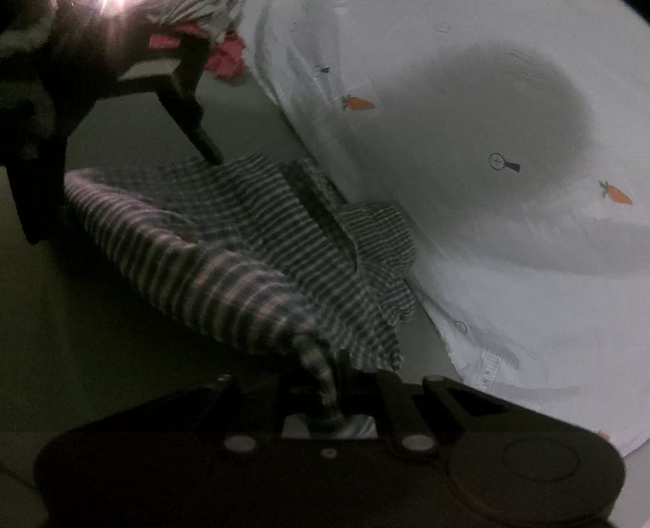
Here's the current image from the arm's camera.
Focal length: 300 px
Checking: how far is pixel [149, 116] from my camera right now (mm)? ~314 millimeters
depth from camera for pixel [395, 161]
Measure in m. ~0.471 meters
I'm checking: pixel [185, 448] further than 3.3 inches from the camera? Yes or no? no
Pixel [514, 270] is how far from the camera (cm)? ~40.8 centimeters
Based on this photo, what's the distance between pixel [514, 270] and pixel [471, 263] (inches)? ~2.9 inches
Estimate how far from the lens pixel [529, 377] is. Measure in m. ~0.415 meters
